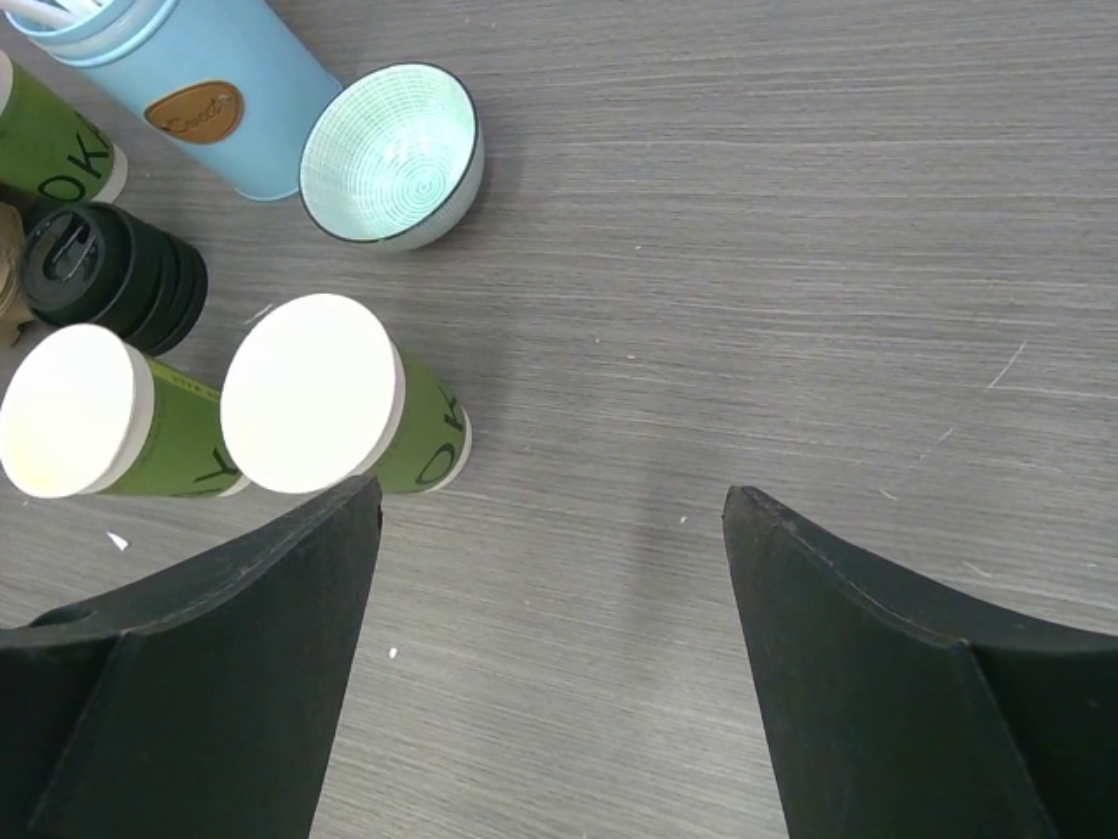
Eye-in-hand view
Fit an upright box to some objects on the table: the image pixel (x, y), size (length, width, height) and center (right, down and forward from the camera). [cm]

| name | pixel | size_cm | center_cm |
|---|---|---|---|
| green paper cup | [395, 161] | [11.2, 10.7, 5.9] | [-8.5, -14.4, 40.4] |

